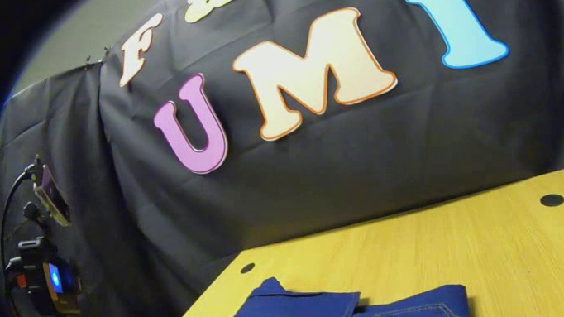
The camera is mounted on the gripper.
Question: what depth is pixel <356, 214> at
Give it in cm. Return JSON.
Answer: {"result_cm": 66.5}

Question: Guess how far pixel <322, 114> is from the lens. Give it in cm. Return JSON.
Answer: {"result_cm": 62.0}

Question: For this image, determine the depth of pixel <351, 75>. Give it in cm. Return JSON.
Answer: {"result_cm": 56.5}

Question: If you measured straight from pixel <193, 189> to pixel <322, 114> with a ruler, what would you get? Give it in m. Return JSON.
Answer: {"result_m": 0.489}

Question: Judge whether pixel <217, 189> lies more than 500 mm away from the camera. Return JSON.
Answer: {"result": true}

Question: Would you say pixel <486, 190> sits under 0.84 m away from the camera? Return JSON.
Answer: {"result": true}

